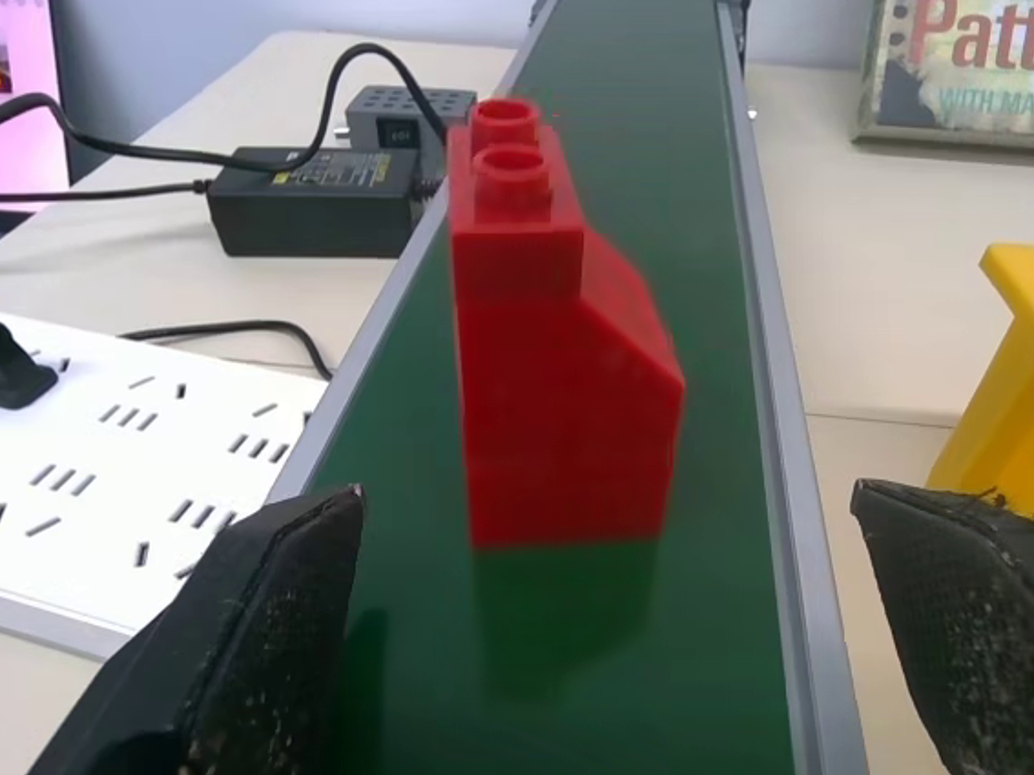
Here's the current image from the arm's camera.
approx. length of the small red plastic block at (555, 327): 6.4 centimetres
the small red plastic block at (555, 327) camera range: 9.6 centimetres
